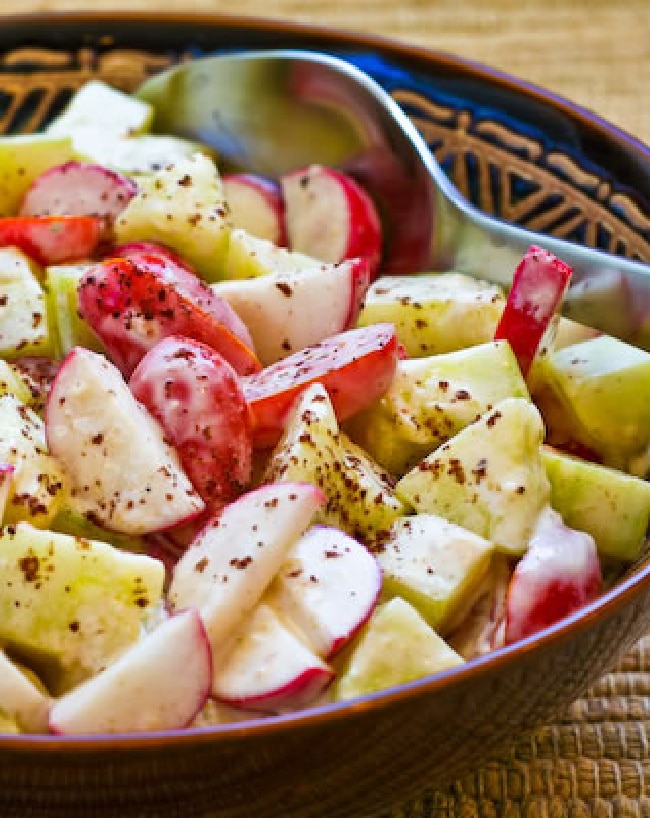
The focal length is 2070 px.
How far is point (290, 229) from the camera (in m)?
0.382
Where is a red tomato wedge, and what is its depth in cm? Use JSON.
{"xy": [153, 314], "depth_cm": 31.8}
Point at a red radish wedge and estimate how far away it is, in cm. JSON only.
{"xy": [242, 555], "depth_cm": 28.4}
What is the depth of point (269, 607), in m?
0.286
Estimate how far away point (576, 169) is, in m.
0.372
